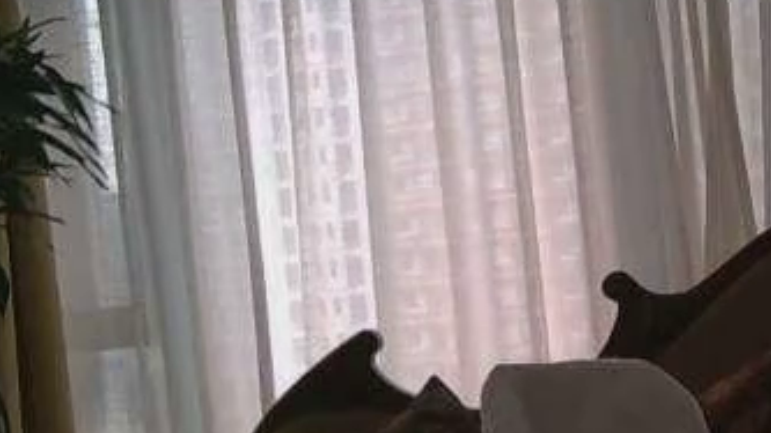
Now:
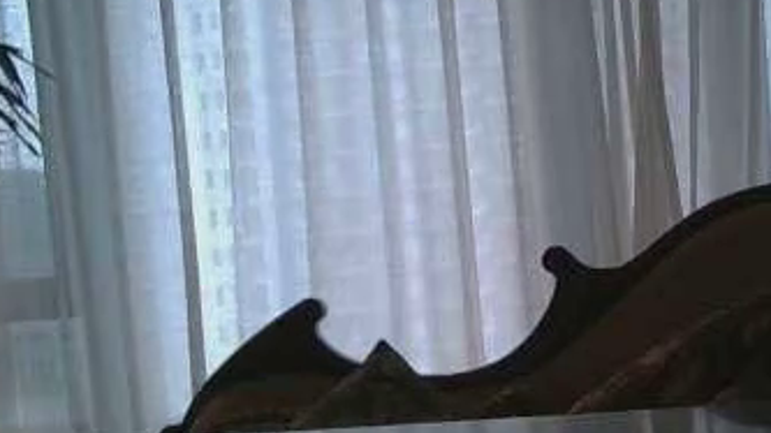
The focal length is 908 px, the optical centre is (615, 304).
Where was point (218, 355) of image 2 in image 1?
[282, 386]
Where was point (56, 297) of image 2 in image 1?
[134, 326]
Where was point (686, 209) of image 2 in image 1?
[760, 227]
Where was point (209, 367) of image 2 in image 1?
[274, 398]
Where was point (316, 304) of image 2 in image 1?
[371, 336]
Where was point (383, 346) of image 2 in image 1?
[434, 382]
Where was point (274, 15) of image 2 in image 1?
[336, 39]
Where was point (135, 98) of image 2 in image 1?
[204, 128]
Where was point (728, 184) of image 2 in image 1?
out of view
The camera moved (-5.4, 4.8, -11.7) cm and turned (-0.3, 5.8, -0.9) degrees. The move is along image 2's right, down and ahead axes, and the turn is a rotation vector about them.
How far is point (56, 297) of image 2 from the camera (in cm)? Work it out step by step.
In image 1: (134, 326)
Lens distortion: small
With the camera's turn undone = (134, 326) rotated by (0.3, -5.8, 0.9) degrees = (9, 314)
Shift in x = 9 - 56 = -47 px
Pixels from centre = 9 - 615 = -606 px
Depth = (focal length × move right - pixels from centre × move ahead) / shift = (908 × (-5.4) - (-606) × (-11.7)) / (-47) = (-4903.2 - 7090.2) / (-47) = -11993.4 / (-47) = 255.2 cm
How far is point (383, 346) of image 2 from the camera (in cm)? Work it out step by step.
In image 1: (434, 382)
Lens distortion: small
With the camera's turn undone = (434, 382) rotated by (0.3, -5.8, 0.9) degrees = (335, 376)
Shift in x = 335 - 383 = -48 px
Pixels from centre = 335 - 615 = -280 px
Depth = (focal length × move right - pixels from centre × move ahead) / shift = (908 × (-5.4) - (-280) × (-11.7)) / (-48) = (-4903.2 - 3276) / (-48) = -8179.2 / (-48) = 170.4 cm
